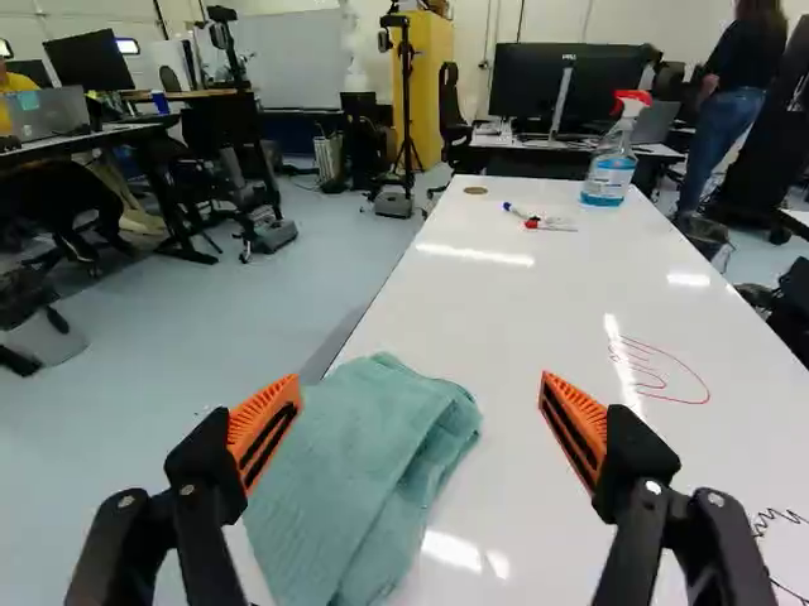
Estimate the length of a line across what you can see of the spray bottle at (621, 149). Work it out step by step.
Physical size ≈ 9.0 cm
Edge pixels: (600, 142), (634, 154)
Apparent size = sqrt((634 - 600)^2 + (154 - 142)^2) = 36 px
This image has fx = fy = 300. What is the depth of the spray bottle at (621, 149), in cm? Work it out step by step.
Depth = focal length * physical size / apparent size = 300 * 9.0 / 36 = 75.0 cm
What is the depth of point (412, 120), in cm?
376.2
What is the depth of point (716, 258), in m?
2.24
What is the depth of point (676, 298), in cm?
49.8
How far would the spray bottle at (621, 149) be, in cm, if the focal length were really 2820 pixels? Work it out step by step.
Depth = focal length * physical size / apparent size = 2820 * 9.0 / 36 = 705.0 cm
